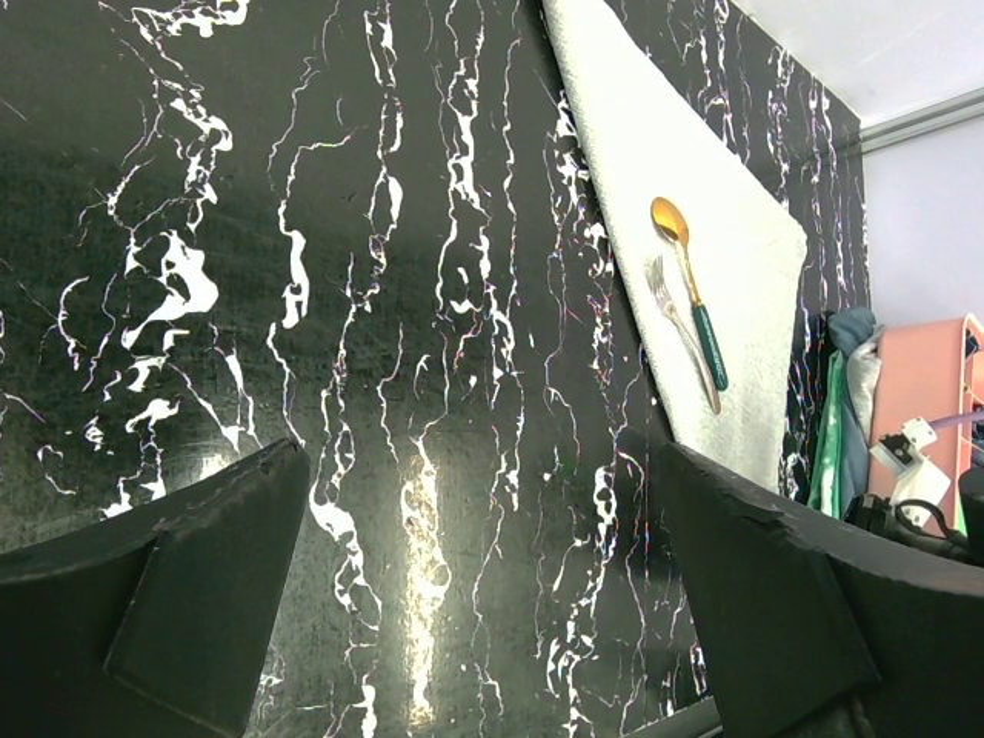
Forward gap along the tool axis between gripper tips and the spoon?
36.2 centimetres.

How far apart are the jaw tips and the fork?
40.1 centimetres.

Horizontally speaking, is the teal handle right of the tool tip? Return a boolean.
True

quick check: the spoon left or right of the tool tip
Right.

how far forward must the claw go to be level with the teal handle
29.4 centimetres.

